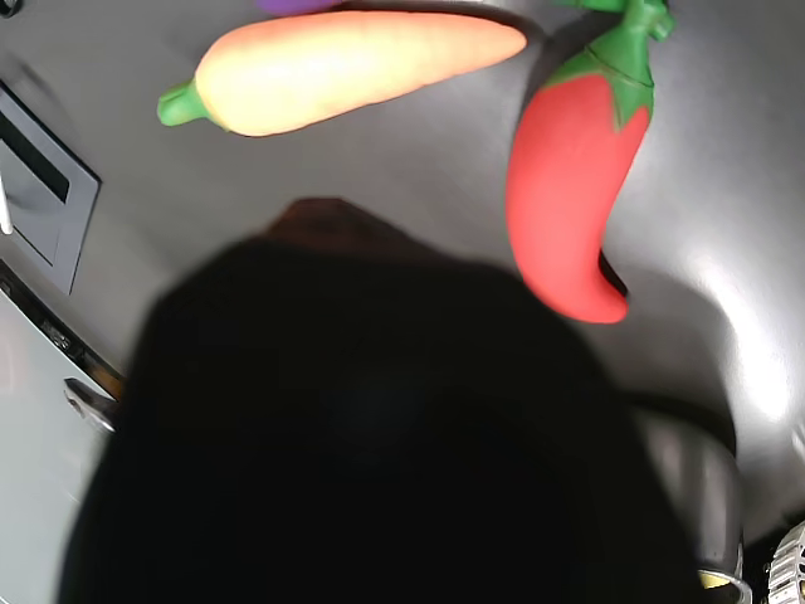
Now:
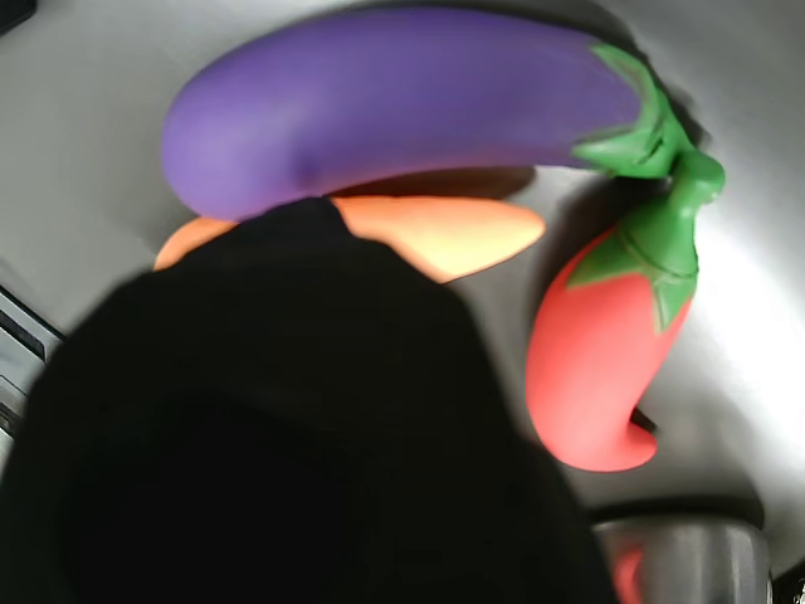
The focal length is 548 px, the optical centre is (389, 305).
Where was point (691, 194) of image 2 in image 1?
[639, 15]
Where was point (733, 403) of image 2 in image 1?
[704, 279]
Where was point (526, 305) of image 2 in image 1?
[511, 133]
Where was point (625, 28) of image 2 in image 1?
out of view
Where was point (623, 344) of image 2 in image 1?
[586, 137]
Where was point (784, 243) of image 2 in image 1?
[740, 108]
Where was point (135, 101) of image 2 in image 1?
out of view
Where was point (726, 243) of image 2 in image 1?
[686, 97]
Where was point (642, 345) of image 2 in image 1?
[603, 140]
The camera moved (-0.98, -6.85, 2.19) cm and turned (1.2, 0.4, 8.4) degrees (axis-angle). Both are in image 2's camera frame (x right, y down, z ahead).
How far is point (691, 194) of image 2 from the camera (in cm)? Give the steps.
Match in image 1: (639, 15)
Lens distortion: too large to triangulate
Estimated depth ≈ 10.8 cm
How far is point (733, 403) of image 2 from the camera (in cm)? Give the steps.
Match in image 1: (704, 279)
Lens distortion: too large to triangulate
Estimated depth ≈ 18.6 cm
